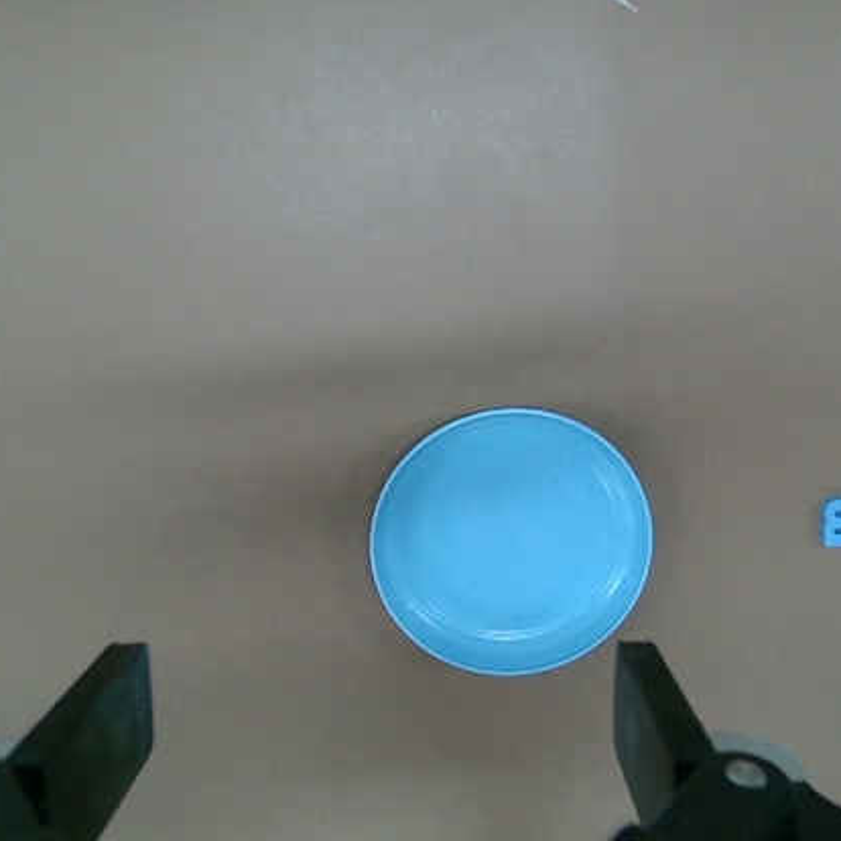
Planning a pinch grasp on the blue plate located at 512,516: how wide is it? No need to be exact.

~8 in

